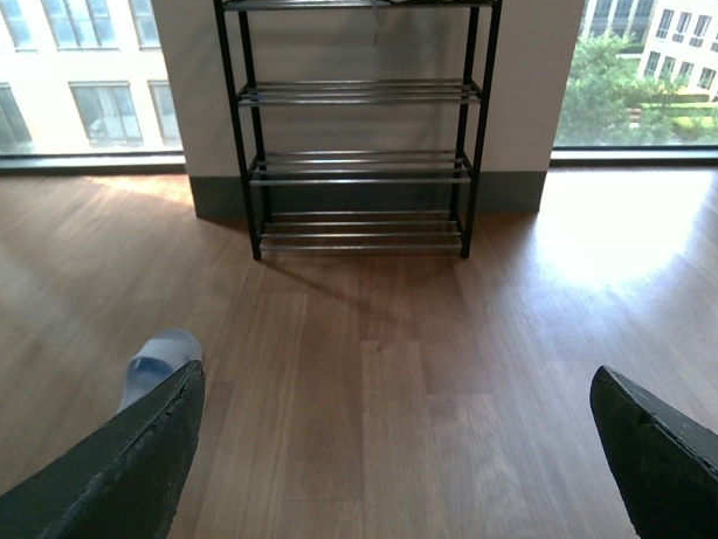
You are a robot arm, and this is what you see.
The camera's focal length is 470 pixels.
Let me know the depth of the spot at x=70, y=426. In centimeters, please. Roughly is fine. About 69 cm from the camera.
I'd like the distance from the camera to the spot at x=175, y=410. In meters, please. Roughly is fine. The depth is 0.08 m.
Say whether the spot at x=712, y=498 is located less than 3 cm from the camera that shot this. no
